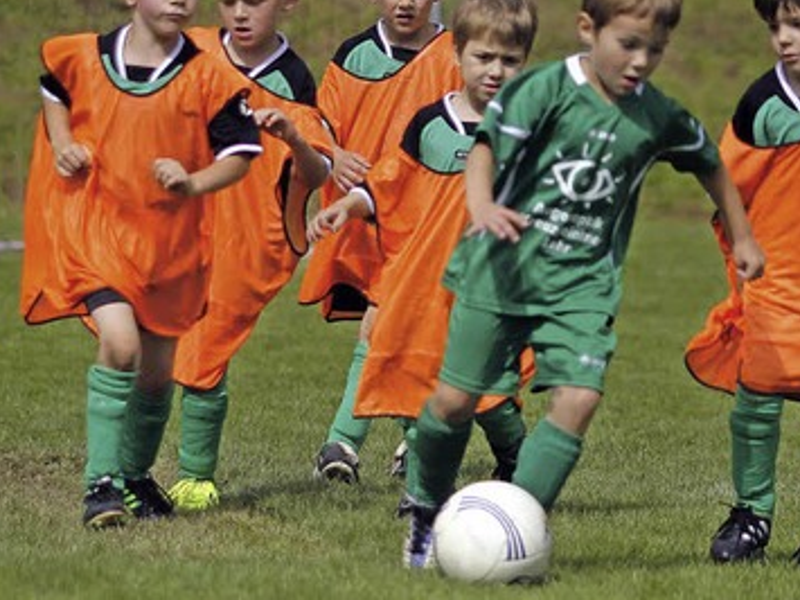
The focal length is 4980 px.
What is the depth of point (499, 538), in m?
14.055
